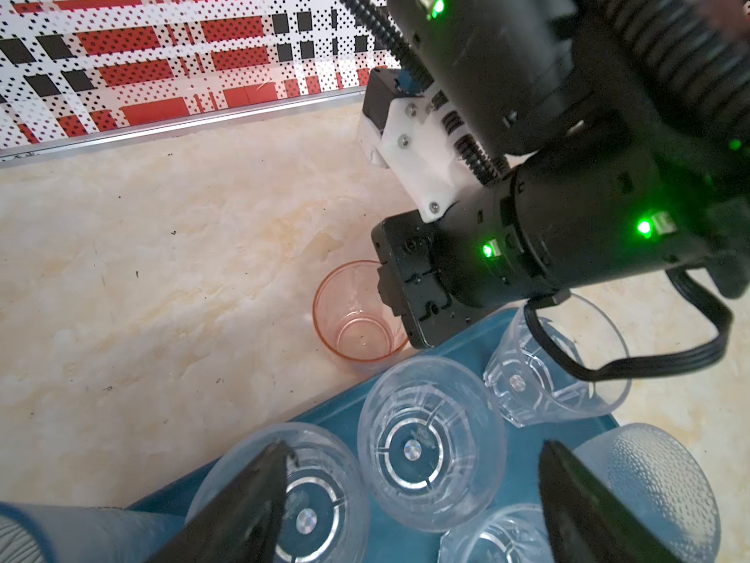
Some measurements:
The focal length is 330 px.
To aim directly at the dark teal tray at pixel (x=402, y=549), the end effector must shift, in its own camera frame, down.
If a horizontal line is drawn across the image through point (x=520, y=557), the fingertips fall above it.
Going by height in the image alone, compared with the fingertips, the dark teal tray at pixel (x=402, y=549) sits lower.
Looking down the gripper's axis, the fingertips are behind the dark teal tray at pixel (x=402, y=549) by 6.3 cm.
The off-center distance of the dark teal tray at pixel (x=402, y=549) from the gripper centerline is 0.7 cm left.
